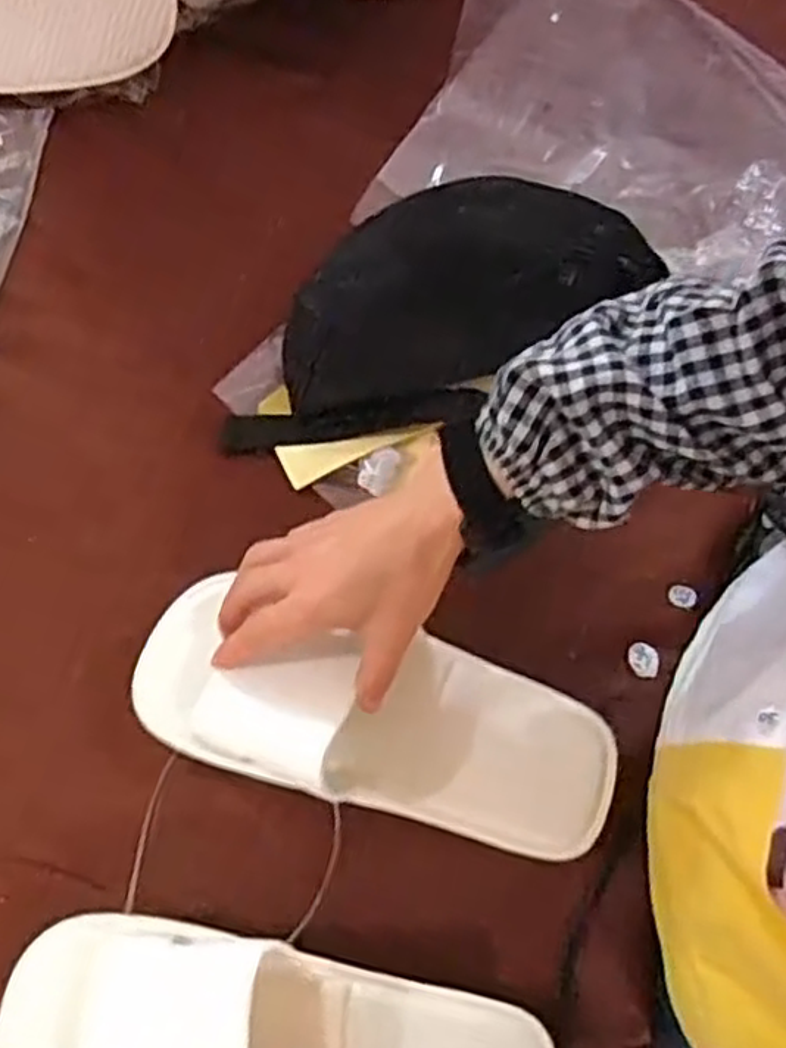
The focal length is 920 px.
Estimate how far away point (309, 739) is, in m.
0.497
